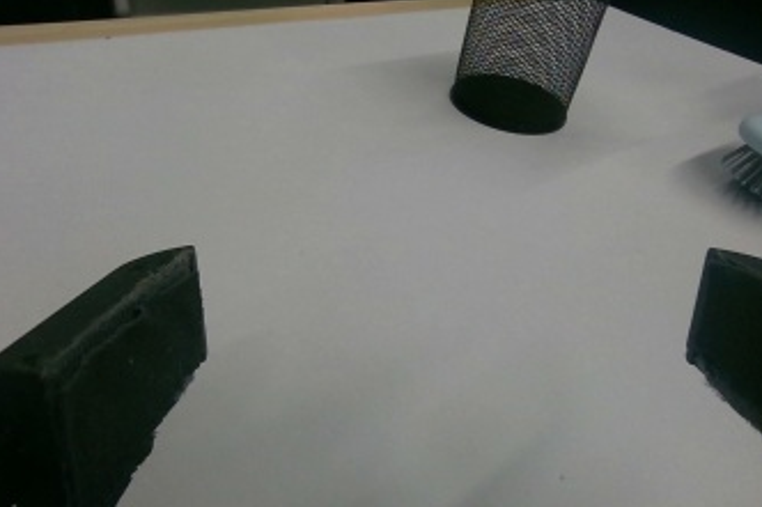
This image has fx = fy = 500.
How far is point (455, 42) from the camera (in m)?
0.44
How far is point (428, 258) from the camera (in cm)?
22.1
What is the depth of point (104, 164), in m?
0.24
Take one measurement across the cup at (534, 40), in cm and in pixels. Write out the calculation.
Physical size ≈ 7.6 cm
Edges: (469, 24), (589, 54)
Size in the image = √((589 - 469)² + (54 - 24)²) = 124 px
